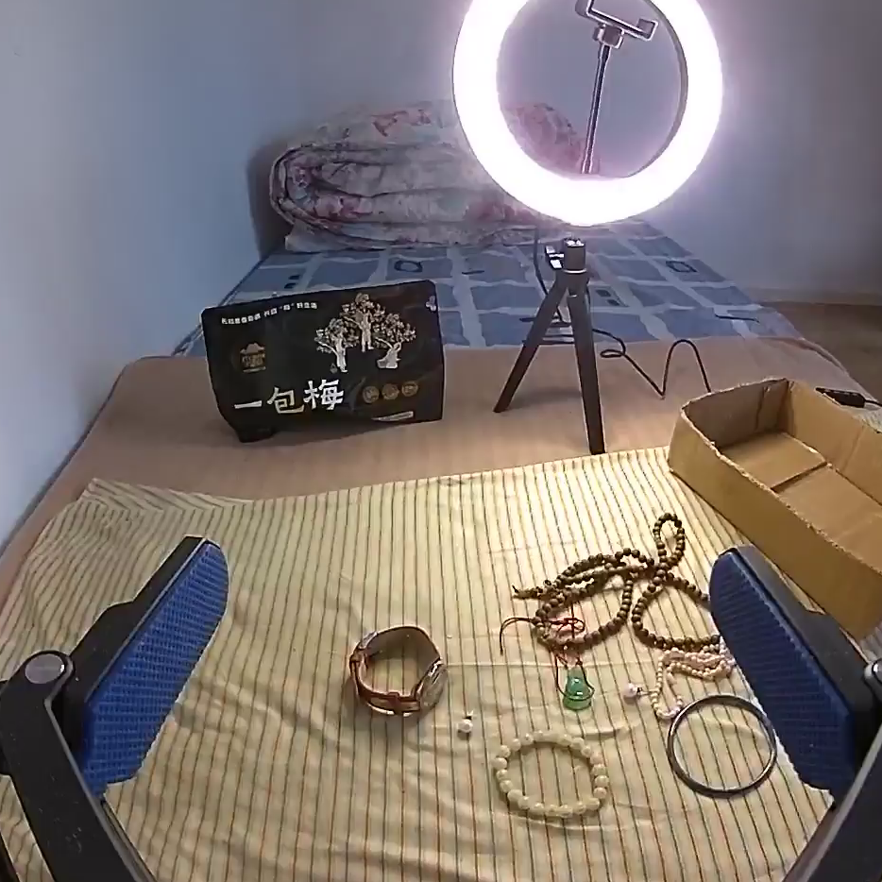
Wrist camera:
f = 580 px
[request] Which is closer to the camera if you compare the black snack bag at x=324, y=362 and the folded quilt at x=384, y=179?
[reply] The black snack bag sits closer.
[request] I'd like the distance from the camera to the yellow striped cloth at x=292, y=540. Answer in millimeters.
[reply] That's 442 mm.
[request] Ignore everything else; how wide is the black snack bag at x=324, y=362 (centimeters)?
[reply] Around 13.0 cm across.
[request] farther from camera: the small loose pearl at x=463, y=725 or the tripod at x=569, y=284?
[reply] The tripod is more distant.
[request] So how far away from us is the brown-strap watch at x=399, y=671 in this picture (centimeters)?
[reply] Roughly 33.6 cm.
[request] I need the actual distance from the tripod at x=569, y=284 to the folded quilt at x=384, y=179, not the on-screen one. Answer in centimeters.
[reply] Looks like 82.6 cm.
